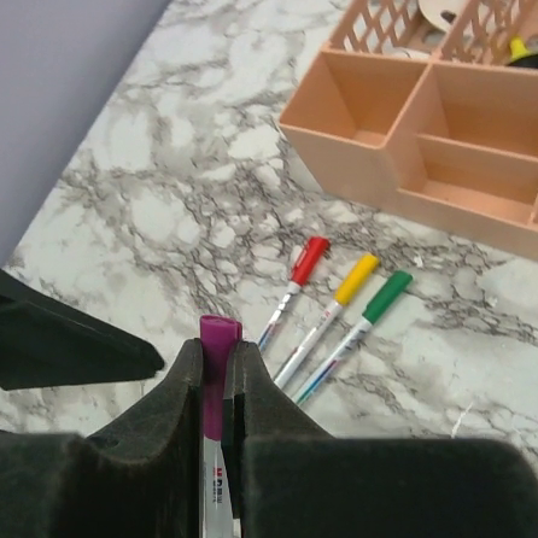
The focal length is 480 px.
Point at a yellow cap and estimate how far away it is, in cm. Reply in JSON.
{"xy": [363, 268], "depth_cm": 33.8}
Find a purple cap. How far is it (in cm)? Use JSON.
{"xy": [221, 332], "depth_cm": 14.2}
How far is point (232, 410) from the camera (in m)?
0.090
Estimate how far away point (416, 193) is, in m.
0.306
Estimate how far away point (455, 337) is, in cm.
30.1
